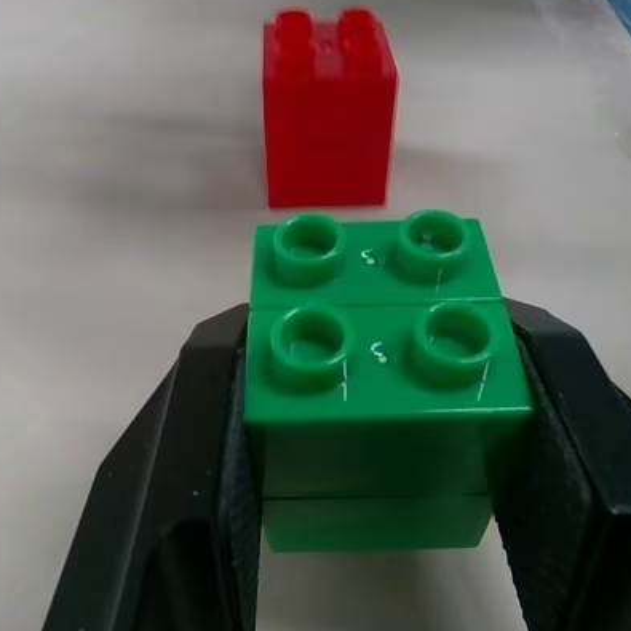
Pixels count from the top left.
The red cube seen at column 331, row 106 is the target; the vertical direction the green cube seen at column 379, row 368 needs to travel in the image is up.
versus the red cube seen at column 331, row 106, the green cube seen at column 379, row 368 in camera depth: closer
